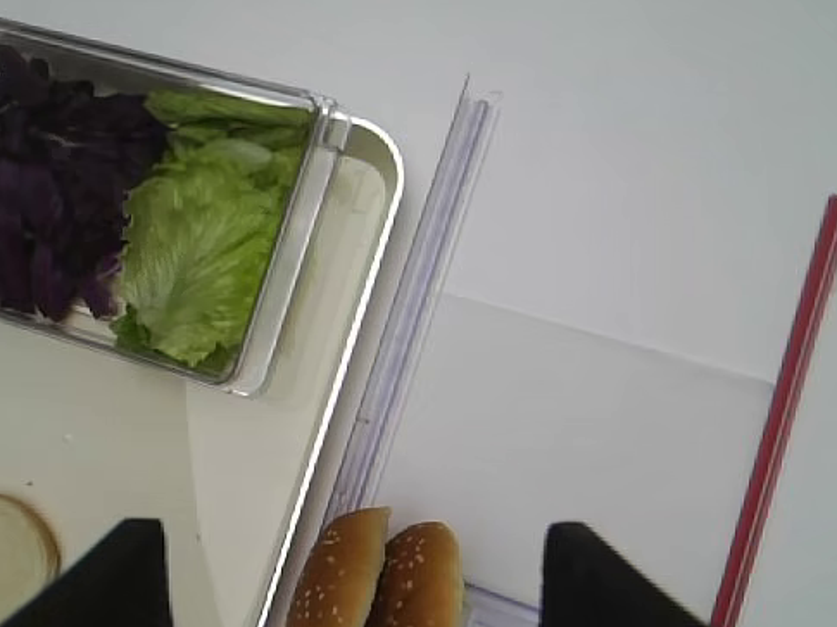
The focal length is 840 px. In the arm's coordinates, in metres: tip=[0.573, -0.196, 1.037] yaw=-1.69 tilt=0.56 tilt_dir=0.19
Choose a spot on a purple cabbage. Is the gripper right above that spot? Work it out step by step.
Purple cabbage: pixel (25, 180)
Going straight down, the gripper lands at: (461, 516)
Error right in the image: about -0.194 m
Error up in the image: about 0.151 m
Image right, in the arm's axes = (cos(yaw), sin(yaw)) = (cos(-1.69), sin(-1.69)) = (-0.119, -0.993)
Image up, in the arm's axes = (-sin(yaw), cos(yaw)) = (0.993, -0.119)
Move = error right * image right + error up * image up = -0.194 * (-0.119, -0.993) + 0.151 * (0.993, -0.119) = (0.173, 0.175) m
Target = tip + move = (0.573, -0.196) + (0.173, 0.175) = (0.746, -0.021) m
Distance to move = sqrt(0.173^2 + 0.175^2) = 0.246 m
Lined up (within 0.02 m)? 0.246 >= 0.02, so no
